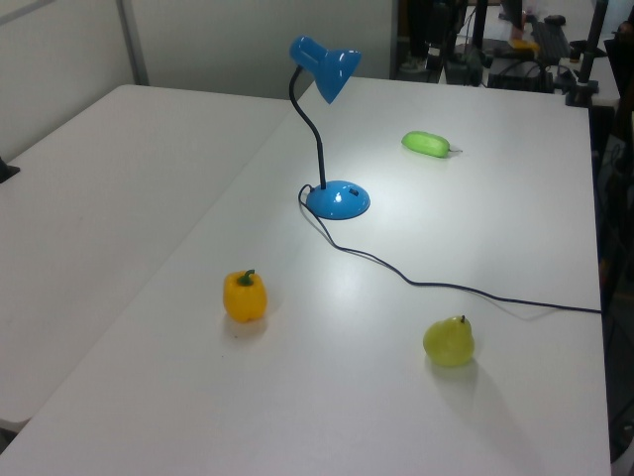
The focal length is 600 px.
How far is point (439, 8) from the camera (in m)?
0.905
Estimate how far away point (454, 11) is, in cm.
94.4
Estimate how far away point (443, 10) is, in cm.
90.4
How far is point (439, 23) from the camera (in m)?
0.912
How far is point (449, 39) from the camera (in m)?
1.028
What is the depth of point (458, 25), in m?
0.999
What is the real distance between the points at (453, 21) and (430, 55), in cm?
6.0
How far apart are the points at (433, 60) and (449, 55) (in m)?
0.101
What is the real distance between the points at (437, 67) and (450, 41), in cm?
9.5
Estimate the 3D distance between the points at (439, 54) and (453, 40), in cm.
9.3
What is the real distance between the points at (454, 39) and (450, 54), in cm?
2.6
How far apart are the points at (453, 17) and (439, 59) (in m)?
0.065
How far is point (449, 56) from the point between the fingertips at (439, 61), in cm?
4.4
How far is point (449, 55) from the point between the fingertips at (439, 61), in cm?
4.4
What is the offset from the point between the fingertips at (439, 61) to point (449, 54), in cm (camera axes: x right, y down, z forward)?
2.3, -2.2, 3.0
